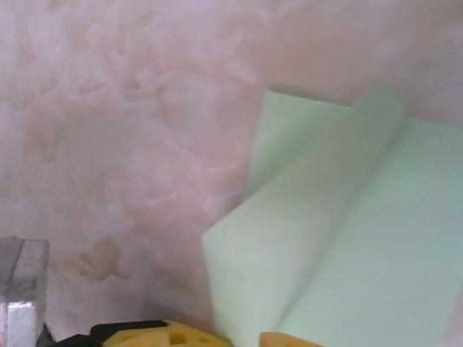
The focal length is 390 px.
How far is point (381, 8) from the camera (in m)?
0.142
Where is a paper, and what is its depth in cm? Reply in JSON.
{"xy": [377, 297], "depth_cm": 15.7}
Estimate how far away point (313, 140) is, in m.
0.162
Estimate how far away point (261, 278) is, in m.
0.183
